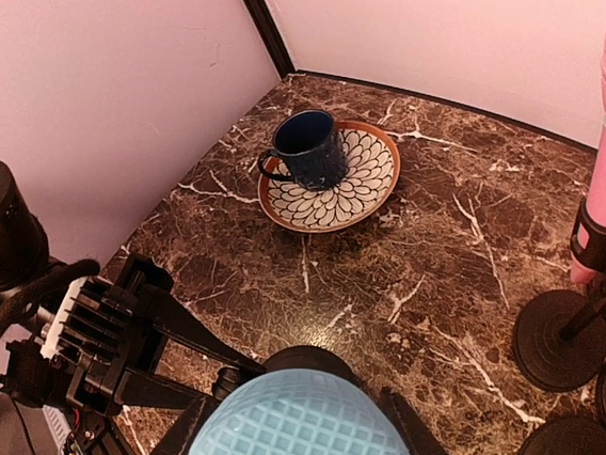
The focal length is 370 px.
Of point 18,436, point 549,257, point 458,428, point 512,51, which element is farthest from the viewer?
point 18,436

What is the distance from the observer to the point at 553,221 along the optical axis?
383mm

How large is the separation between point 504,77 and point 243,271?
483mm

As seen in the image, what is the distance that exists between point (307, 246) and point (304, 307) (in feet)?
0.29

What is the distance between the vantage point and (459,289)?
0.38 metres

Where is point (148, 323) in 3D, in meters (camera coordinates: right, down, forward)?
(-0.087, 0.054, 0.189)

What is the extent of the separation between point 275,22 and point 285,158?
0.42 meters

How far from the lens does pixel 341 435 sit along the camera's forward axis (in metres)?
0.06

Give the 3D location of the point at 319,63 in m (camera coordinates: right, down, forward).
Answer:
(0.037, -0.353, 0.735)

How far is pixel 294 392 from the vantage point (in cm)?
7.1

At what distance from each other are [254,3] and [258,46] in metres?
0.10

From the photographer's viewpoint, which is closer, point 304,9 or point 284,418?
point 284,418

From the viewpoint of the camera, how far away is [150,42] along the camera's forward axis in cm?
56.2

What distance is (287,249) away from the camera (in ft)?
1.63

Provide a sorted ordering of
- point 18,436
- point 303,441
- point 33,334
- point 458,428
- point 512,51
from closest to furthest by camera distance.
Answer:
point 303,441
point 33,334
point 458,428
point 512,51
point 18,436

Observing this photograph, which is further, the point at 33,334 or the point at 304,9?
the point at 304,9

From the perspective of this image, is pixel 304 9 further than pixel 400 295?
Yes

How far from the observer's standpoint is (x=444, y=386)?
333mm

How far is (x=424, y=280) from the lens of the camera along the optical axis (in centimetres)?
40.7

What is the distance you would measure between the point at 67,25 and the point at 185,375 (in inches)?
22.16

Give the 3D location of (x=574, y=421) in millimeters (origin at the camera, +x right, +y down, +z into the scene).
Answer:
(262, 186, 250)

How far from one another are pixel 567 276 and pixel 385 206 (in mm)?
252

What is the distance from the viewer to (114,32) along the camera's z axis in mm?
505
